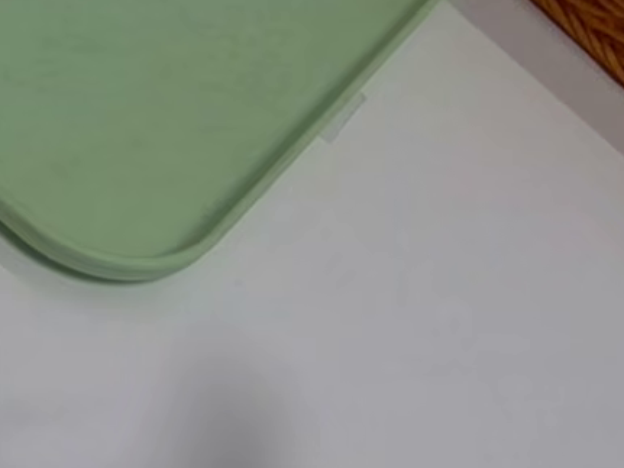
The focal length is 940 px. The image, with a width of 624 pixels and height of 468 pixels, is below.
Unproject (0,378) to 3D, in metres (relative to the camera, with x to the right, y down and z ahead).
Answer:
(-0.068, 0.032, 0.198)

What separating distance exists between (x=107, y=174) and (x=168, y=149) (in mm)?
22

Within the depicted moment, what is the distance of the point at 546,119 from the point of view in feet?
1.216

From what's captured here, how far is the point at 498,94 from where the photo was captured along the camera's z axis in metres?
0.363

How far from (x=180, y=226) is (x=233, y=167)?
3.0 cm

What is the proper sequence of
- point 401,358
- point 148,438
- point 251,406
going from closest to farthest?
point 148,438 < point 251,406 < point 401,358

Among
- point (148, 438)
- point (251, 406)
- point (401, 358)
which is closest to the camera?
point (148, 438)

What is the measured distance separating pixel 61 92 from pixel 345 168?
0.297ft

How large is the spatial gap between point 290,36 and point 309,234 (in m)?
0.077

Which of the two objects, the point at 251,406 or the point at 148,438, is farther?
the point at 251,406

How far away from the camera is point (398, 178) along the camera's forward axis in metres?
0.307

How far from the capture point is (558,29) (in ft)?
1.355

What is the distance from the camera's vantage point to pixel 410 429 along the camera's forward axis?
251mm

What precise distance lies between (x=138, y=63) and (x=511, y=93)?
0.155 meters

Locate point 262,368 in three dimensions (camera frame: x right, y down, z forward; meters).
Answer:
(-0.013, 0.034, 0.237)

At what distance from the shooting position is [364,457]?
0.779 feet

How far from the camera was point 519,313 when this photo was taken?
0.300m

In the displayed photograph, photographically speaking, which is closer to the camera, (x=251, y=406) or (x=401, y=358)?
(x=251, y=406)

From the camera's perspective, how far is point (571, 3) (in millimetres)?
408

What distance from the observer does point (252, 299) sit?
0.248 meters

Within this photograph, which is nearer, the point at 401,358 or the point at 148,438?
the point at 148,438

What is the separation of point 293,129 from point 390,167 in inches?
1.43

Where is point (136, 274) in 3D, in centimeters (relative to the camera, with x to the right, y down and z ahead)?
(-4.3, 1.0, 22.5)
